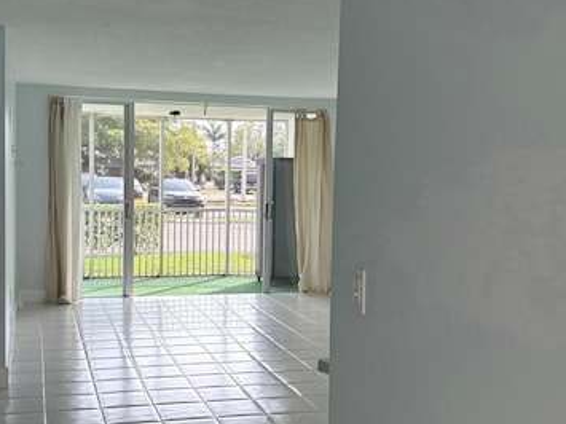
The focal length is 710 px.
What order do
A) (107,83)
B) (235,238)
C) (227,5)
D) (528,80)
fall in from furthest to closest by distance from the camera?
(235,238), (107,83), (227,5), (528,80)

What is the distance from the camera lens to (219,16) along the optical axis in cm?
387

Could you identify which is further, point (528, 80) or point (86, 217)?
point (86, 217)

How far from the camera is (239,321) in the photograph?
654cm

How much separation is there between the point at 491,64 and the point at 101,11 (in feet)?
9.59

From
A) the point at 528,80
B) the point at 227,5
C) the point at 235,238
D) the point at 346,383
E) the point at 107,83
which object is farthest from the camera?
the point at 235,238

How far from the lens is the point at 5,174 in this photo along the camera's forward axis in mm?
4410

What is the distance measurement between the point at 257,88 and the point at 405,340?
576cm

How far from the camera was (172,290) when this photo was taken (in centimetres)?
820

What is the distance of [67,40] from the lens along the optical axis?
463cm

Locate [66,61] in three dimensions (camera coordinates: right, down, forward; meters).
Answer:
(-1.72, -1.19, 5.51)

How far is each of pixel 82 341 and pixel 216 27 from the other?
9.23ft

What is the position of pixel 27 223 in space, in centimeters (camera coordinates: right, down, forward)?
(-263, 12, 711)

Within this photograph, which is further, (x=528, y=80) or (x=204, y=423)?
(x=204, y=423)

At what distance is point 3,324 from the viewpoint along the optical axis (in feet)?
14.5

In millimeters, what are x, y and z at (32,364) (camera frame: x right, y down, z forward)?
(-1777, 1081, 4892)

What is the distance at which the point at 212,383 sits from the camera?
459cm

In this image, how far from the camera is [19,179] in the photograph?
7.08 metres

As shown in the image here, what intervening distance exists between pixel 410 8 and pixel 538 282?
72 centimetres

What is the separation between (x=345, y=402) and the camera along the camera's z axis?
195 centimetres

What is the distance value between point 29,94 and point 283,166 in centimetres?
295

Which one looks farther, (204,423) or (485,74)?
(204,423)

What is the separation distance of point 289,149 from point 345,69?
6632 mm
